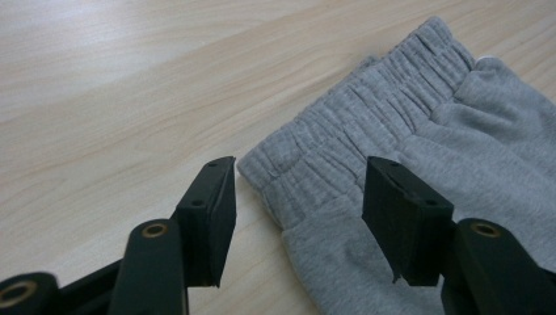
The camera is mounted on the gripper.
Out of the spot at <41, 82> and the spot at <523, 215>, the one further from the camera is the spot at <41, 82>.
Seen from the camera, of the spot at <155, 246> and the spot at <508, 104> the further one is the spot at <508, 104>.
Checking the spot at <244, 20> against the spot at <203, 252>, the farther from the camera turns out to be the spot at <244, 20>.
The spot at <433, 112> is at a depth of 6.6 in.
